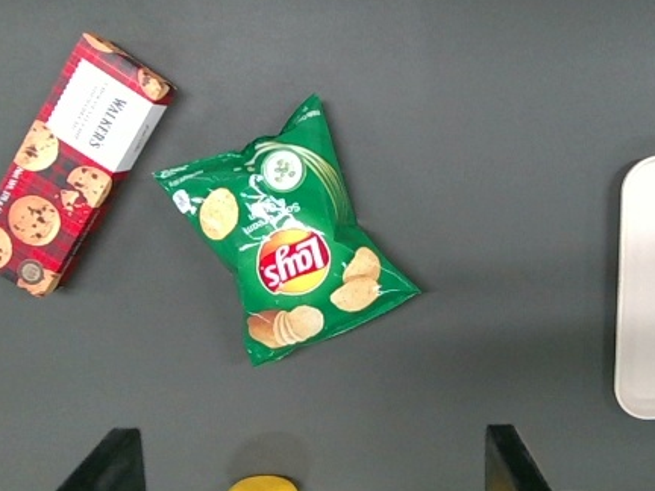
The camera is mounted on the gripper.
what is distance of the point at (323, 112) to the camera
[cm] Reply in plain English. Along the camera's viewing axis, the point at (323, 112) is 51.8 cm out.
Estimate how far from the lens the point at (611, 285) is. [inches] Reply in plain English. The point at (611, 285) is at a depth of 21.5 in.
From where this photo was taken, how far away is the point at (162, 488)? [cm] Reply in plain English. Measured from the camera, the point at (162, 488) is 61.2 cm away.
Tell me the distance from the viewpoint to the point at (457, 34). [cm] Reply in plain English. The point at (457, 34) has a depth from the camera of 51.0 cm.
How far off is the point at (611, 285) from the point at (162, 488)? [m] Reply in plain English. Between the point at (162, 488) and the point at (611, 285), the distance is 0.492 m.
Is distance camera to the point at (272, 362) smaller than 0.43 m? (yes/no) no
